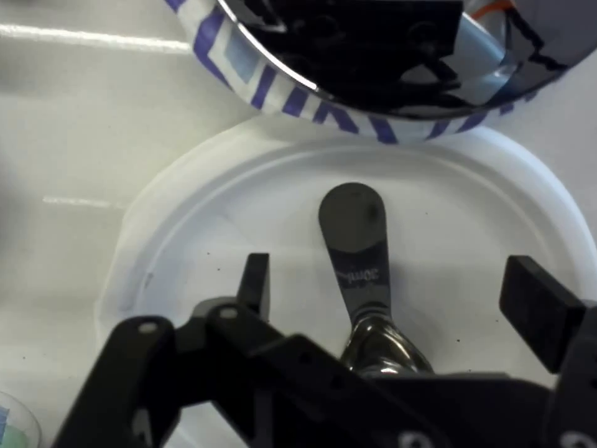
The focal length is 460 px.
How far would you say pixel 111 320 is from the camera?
0.636ft

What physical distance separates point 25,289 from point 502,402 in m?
0.208

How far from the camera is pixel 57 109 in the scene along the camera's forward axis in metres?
0.179

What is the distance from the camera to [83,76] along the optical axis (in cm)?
17.4

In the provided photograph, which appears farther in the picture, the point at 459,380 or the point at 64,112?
the point at 64,112

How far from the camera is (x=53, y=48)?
0.557 feet

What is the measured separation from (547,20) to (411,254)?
108 millimetres

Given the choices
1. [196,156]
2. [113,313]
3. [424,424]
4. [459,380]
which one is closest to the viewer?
[424,424]

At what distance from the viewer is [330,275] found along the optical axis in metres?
0.208

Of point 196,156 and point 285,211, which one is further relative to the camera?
point 285,211

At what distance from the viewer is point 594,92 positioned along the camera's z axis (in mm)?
178

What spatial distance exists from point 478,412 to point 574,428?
0.057ft

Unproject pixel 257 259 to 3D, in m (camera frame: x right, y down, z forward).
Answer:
(-0.014, 0.012, 0.149)

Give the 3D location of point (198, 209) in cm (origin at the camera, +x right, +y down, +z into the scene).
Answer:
(-4.0, -0.6, 18.1)

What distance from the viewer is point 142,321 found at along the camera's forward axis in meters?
0.109

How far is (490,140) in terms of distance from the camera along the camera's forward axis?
0.538 feet

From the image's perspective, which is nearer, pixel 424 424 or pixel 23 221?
pixel 424 424

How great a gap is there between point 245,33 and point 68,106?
98mm

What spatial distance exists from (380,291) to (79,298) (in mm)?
141

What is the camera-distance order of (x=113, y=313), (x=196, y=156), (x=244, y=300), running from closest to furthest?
(x=244, y=300), (x=196, y=156), (x=113, y=313)

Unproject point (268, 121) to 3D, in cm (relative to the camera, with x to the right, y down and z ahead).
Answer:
(-1.0, -3.6, 16.1)

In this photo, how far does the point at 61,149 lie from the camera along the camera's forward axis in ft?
0.609

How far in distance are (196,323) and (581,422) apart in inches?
3.40
